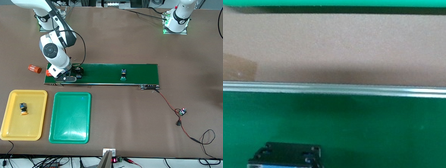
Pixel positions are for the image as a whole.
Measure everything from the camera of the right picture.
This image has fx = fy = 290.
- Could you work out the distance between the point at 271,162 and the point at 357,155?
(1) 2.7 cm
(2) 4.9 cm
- 2
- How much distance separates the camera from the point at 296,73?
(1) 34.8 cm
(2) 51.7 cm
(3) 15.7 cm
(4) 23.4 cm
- 4
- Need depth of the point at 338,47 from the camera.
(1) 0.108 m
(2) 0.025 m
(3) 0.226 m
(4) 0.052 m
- 3
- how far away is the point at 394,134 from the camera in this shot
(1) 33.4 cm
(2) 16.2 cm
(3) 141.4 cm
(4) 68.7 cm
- 2
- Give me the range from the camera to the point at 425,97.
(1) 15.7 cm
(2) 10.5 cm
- 1
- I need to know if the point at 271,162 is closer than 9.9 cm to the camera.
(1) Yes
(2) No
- 2
